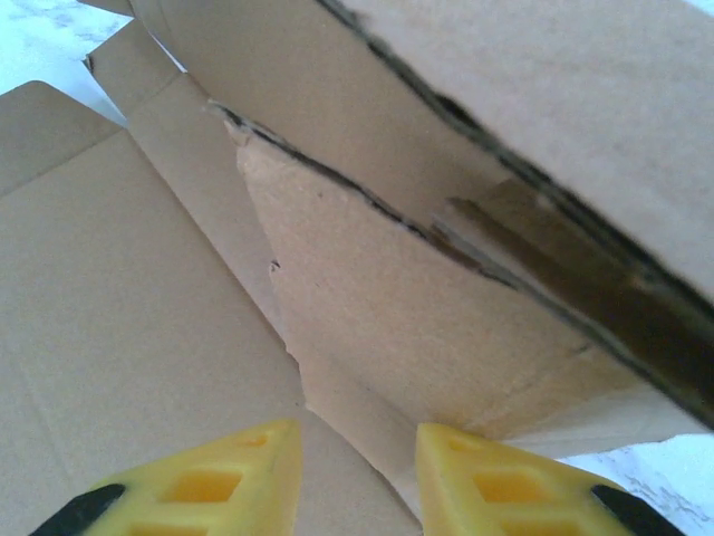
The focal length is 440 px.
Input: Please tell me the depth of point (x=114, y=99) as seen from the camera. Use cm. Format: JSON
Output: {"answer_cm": 27}
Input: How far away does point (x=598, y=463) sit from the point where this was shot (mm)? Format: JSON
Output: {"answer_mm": 183}
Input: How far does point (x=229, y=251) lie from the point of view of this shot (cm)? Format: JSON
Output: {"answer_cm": 23}
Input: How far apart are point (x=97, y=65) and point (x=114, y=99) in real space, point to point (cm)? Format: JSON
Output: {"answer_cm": 3}
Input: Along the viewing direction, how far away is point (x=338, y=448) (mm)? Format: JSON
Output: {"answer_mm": 188}
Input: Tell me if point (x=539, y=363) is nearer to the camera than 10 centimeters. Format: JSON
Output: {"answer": true}
